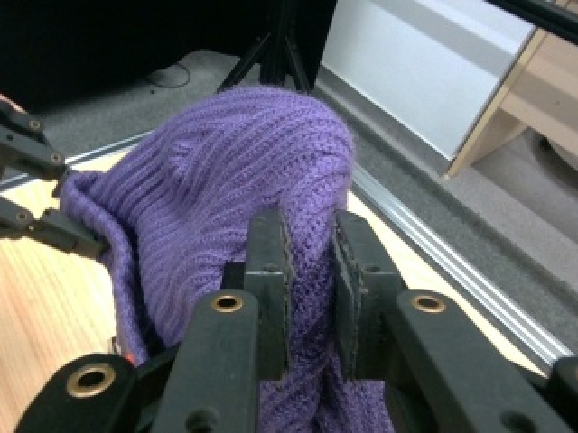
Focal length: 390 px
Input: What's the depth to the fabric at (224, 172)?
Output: Maybe 0.5 ft.
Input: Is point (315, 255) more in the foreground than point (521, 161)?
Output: Yes
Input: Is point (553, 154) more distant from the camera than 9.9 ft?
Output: No
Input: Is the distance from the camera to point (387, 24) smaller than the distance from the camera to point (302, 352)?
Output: No
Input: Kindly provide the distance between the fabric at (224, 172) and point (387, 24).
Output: approx 4.9 ft
